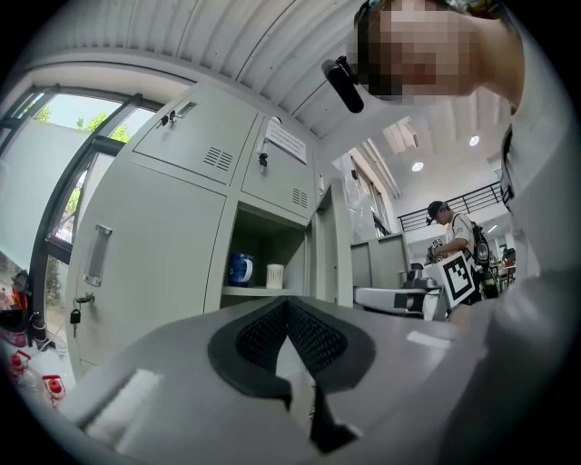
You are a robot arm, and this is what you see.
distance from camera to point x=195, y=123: 29.4cm
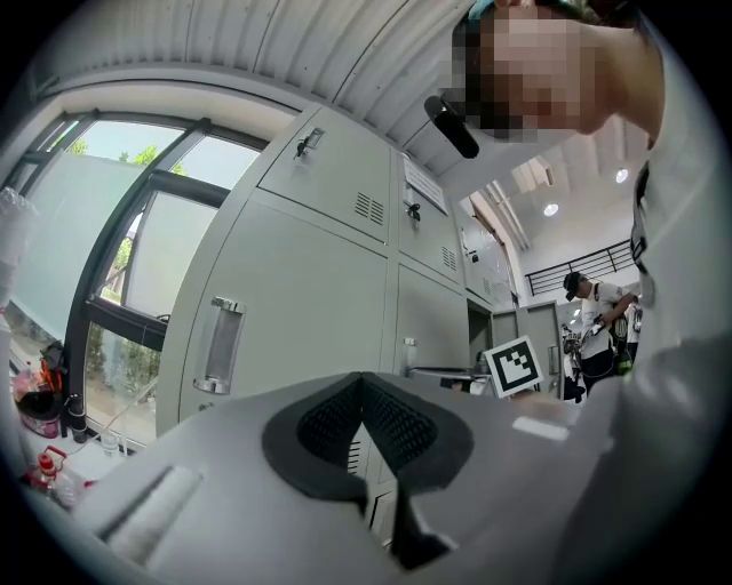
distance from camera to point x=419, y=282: 37.1cm
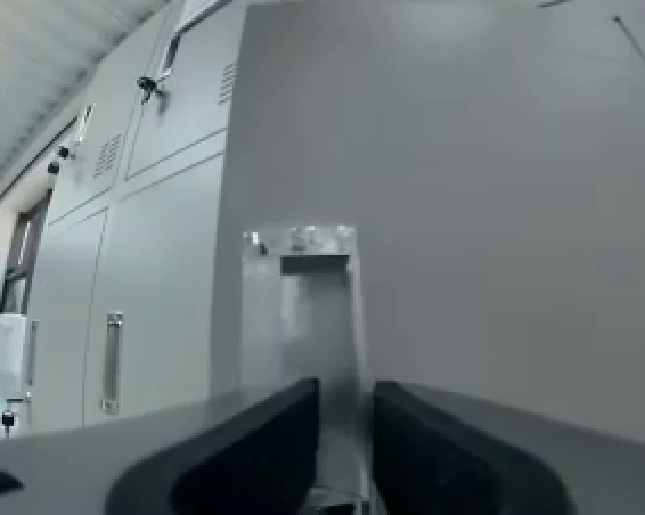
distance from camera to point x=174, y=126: 39.1cm
